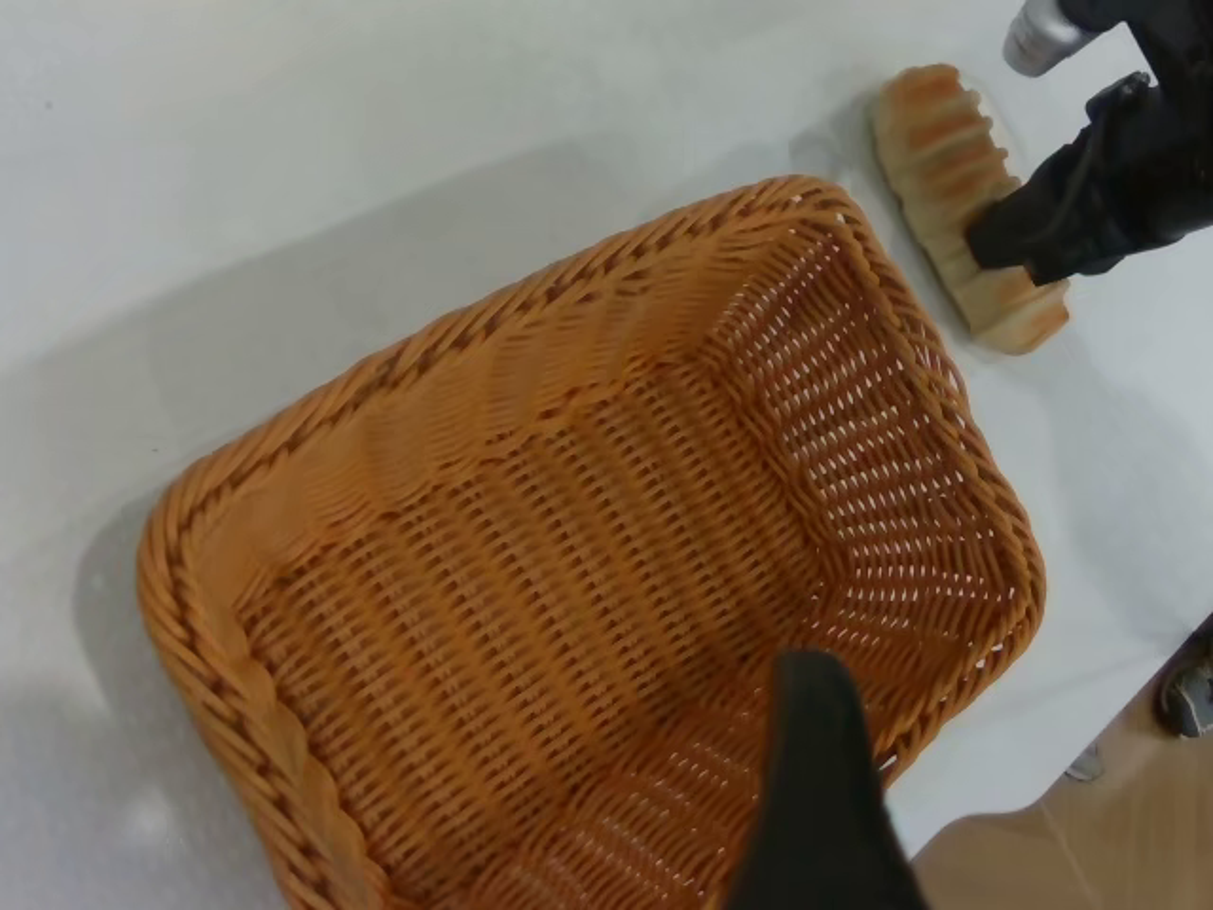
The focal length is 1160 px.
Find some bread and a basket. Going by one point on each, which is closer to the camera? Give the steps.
Bread: at (939, 143), depth ≈ 56.4 cm
Basket: at (569, 306), depth ≈ 38.9 cm
Comparison: 38.9 < 56.4
Closer: basket
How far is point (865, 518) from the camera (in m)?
0.489
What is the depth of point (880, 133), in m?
0.583
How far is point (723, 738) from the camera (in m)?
0.439
